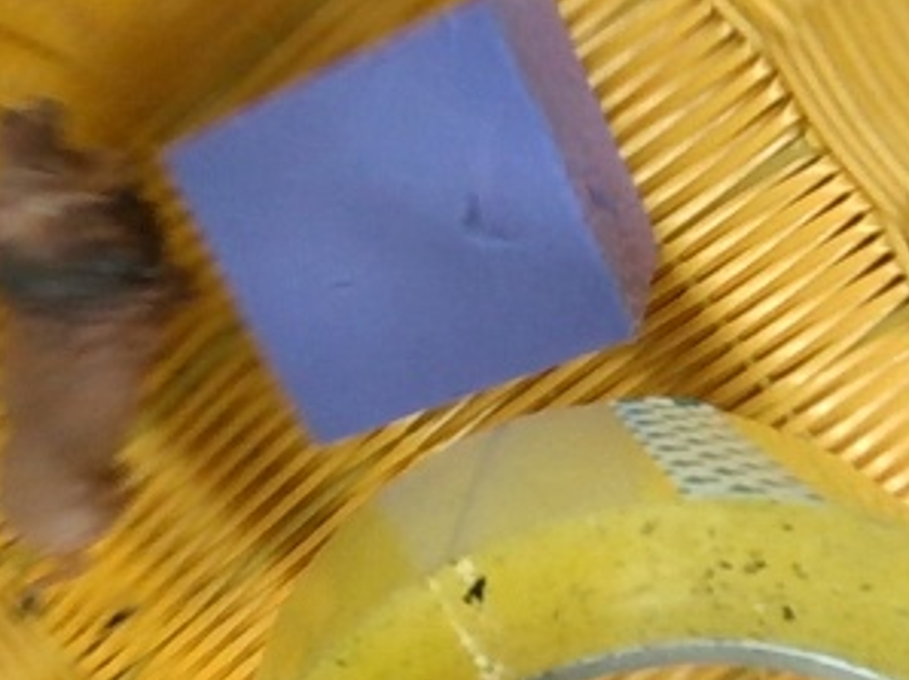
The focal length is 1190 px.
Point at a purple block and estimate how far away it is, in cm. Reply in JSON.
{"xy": [422, 218], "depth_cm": 19.0}
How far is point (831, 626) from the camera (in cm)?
11.3
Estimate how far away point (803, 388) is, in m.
0.243
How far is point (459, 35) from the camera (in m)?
0.182
